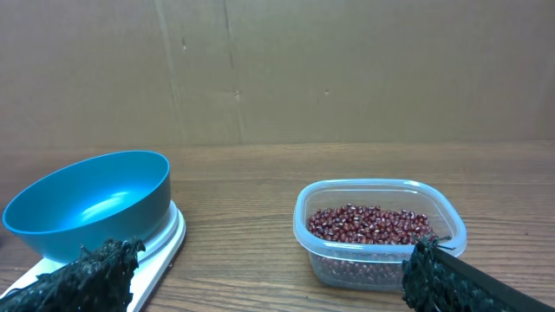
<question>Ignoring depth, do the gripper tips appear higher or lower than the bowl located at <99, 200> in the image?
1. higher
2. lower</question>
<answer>2</answer>
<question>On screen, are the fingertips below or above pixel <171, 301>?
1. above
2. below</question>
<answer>1</answer>
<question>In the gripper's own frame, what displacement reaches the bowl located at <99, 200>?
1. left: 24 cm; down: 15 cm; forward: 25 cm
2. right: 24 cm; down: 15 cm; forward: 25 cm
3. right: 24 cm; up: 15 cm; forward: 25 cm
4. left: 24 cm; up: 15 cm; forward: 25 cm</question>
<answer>1</answer>
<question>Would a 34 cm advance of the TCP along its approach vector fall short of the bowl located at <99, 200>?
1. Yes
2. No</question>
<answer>2</answer>
